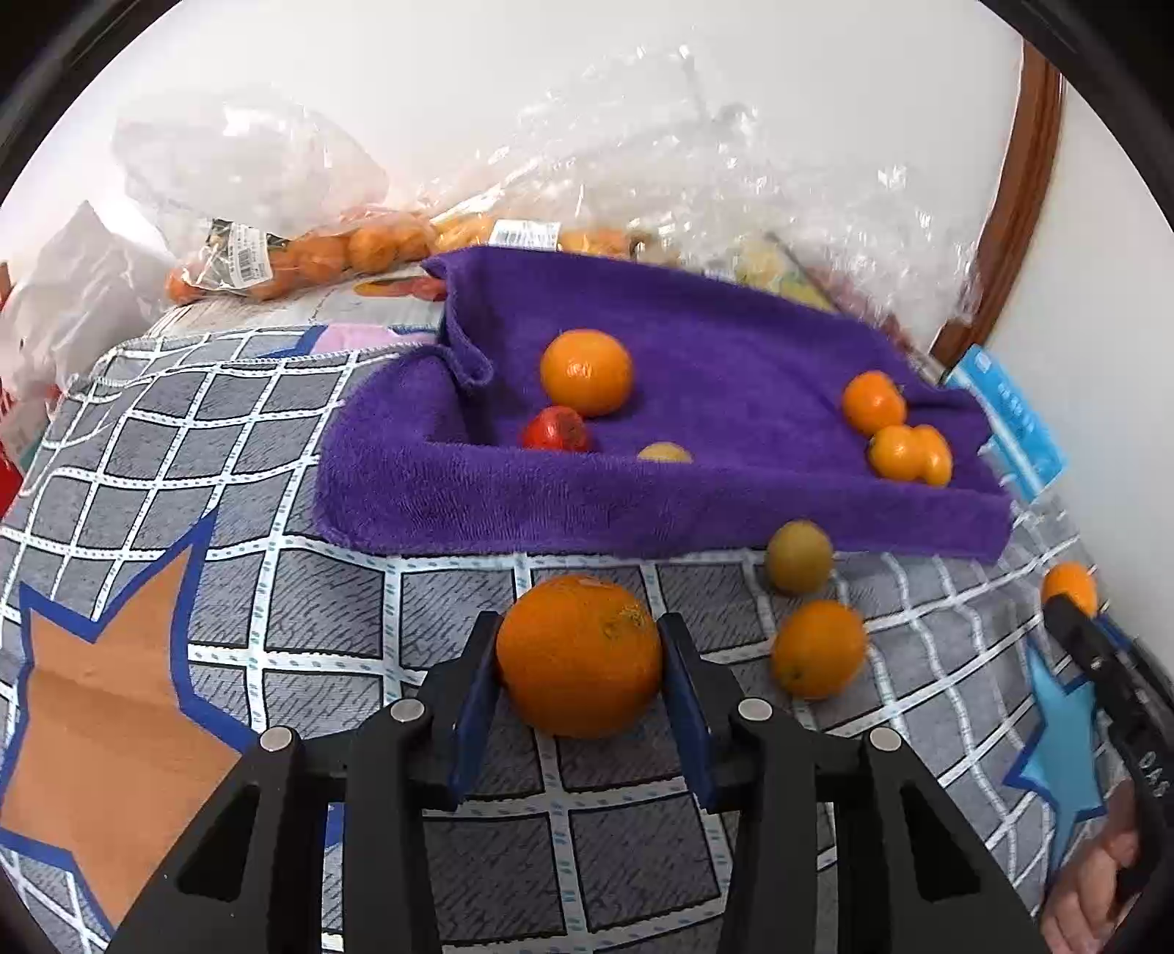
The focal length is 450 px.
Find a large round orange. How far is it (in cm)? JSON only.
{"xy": [580, 655], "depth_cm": 9.2}
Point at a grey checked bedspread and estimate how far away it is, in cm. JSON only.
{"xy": [294, 588], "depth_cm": 11.4}
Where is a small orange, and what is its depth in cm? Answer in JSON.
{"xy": [819, 648], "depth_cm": 11.7}
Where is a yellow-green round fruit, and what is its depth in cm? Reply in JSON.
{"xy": [798, 555], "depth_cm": 14.4}
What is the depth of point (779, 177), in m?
0.282
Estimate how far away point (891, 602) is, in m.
0.162
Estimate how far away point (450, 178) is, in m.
0.289
